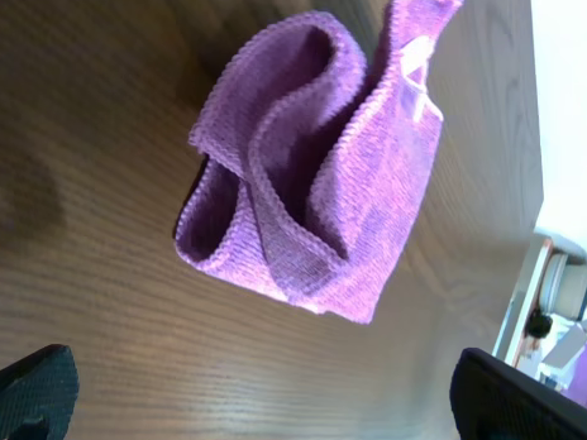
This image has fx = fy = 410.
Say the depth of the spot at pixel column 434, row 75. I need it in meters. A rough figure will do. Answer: 0.32 m.
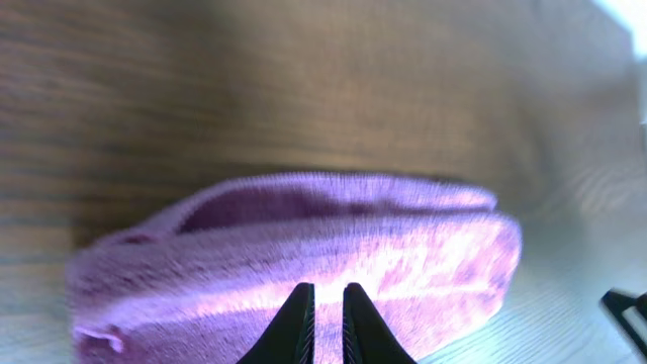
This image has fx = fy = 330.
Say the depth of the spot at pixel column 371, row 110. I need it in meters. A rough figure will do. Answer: 0.24 m.
